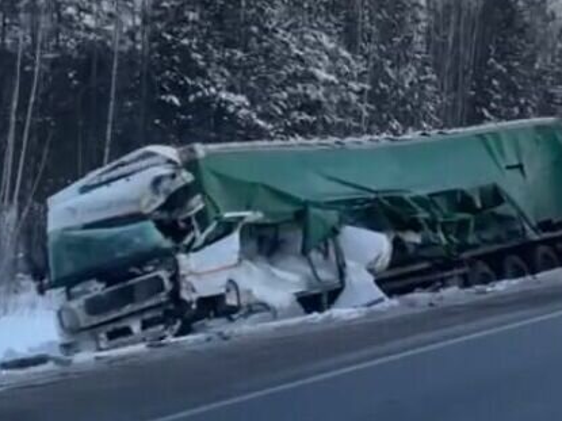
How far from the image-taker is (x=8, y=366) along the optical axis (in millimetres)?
19045

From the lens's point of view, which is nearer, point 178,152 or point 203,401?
point 203,401

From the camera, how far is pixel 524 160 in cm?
3303

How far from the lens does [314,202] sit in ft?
87.4

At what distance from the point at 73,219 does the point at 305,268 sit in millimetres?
4213

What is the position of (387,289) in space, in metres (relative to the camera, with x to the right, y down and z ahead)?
(1.69, 1.24, 28.41)

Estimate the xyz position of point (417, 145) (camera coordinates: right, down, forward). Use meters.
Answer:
(2.32, -1.10, 30.35)

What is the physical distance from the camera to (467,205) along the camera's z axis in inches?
1224

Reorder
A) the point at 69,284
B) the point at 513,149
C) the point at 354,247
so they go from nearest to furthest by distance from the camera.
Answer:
the point at 69,284 < the point at 354,247 < the point at 513,149

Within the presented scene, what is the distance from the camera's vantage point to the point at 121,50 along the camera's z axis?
6617 cm

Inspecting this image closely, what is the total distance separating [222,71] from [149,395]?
47235 millimetres

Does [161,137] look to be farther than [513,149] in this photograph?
Yes

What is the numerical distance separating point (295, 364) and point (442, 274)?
40.5 ft

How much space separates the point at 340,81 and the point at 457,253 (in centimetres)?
3879

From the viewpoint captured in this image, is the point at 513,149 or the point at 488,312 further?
the point at 513,149

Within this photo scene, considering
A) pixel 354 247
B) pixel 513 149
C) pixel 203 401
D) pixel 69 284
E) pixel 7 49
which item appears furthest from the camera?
pixel 7 49

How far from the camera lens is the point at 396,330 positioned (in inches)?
860

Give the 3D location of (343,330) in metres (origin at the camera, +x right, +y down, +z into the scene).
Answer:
(0.77, 1.49, 22.22)

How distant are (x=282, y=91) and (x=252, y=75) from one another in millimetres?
1396

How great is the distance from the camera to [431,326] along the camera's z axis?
2225cm

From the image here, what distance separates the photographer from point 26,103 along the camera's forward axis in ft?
212

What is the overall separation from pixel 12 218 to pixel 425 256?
2479cm

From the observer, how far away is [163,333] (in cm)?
2257
